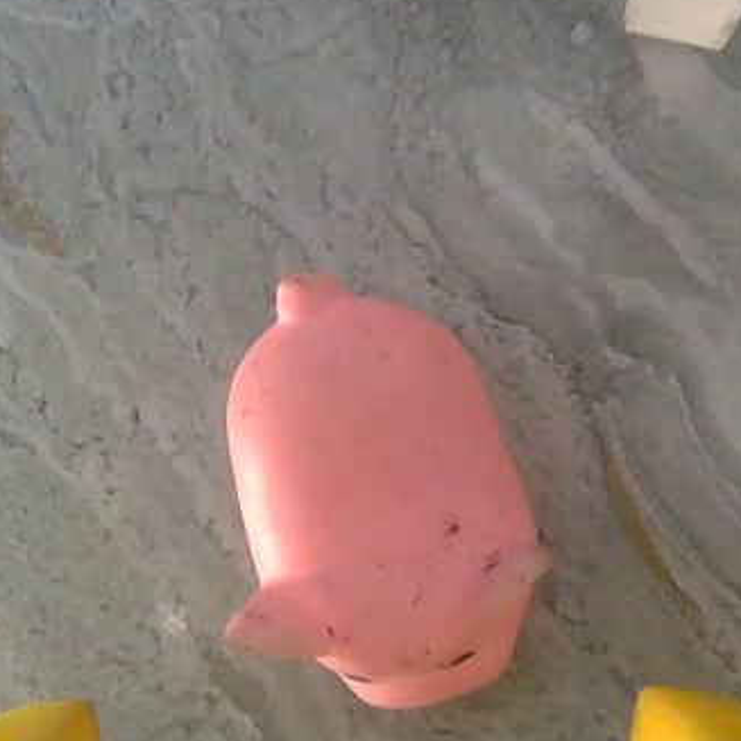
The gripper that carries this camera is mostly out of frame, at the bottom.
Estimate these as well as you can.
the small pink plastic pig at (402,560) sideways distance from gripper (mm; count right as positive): 4
